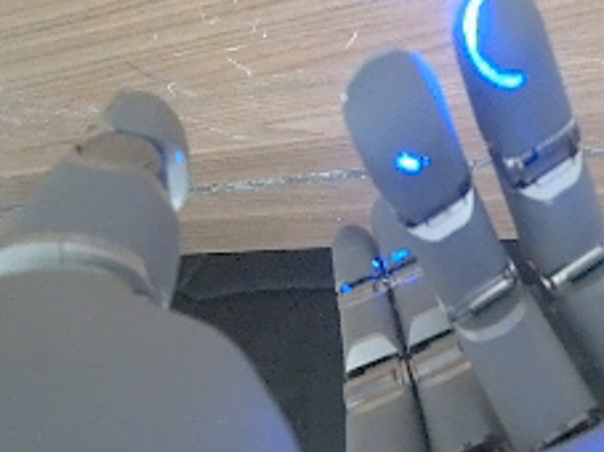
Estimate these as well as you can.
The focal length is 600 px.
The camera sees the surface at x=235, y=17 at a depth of 0.30 m.
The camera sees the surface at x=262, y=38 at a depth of 0.32 m.
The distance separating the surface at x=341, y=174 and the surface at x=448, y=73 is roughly 0.20 m.
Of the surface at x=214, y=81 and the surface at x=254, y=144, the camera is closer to the surface at x=214, y=81.
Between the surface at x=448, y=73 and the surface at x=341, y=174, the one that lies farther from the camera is the surface at x=341, y=174.
